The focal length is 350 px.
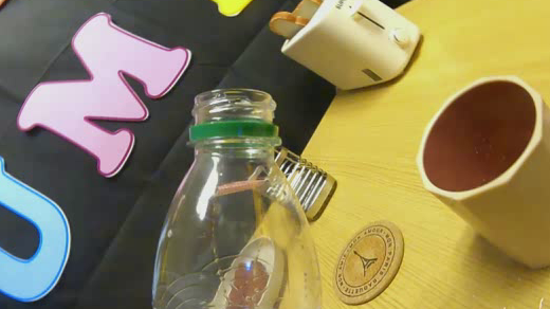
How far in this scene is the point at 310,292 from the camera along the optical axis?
10.4 centimetres

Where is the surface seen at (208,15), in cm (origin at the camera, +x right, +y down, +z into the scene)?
(-14.6, -38.6, 75.8)

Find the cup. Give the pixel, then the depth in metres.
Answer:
[511, 175], 0.125 metres

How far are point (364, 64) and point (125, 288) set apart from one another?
2.108ft

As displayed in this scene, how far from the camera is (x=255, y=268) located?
9.7 cm

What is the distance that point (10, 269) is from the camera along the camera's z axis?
0.525 m

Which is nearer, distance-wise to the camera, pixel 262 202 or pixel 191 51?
pixel 262 202

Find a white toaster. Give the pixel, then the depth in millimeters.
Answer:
[352,35], 455 millimeters

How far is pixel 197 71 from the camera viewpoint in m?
0.720

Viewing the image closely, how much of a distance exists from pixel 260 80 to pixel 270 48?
10.5 cm

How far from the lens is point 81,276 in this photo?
57.6cm

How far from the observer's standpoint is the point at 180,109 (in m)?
0.693

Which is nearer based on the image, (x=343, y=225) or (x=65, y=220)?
(x=343, y=225)

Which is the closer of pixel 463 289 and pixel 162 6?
pixel 463 289

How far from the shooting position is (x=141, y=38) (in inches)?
27.37

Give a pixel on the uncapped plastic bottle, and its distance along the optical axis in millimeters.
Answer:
[238,291], 94 millimeters

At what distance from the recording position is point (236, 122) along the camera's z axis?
109mm

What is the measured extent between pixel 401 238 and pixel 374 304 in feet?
0.241

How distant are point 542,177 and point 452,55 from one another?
1.132ft

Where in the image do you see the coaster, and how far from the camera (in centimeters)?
(368,262), 31.3 centimeters

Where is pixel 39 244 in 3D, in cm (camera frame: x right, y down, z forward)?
(-47.2, 19.0, 55.8)
